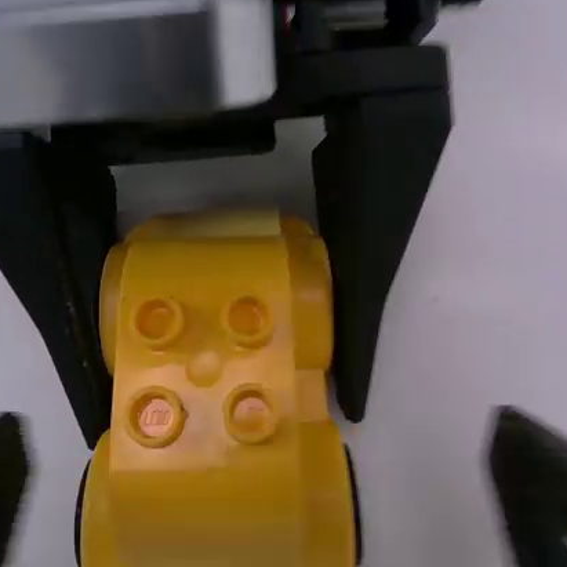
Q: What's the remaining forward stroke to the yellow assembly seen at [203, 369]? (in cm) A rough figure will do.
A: 1
